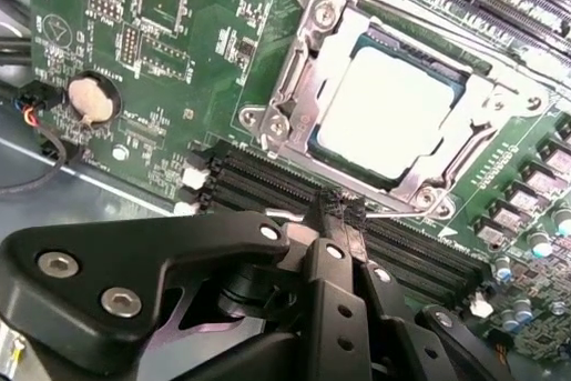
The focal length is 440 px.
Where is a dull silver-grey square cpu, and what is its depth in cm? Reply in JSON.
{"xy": [393, 98], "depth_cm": 16.1}
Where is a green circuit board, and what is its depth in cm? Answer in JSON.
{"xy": [153, 53], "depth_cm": 17.5}
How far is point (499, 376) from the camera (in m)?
0.10
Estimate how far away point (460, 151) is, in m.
0.17
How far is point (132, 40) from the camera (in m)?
0.17
